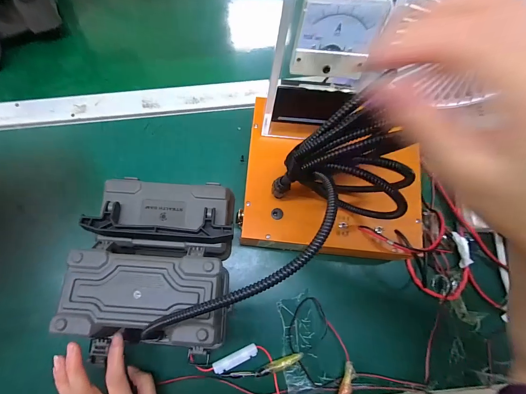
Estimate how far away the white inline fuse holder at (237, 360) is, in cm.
32.3
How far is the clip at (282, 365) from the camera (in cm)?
32.5
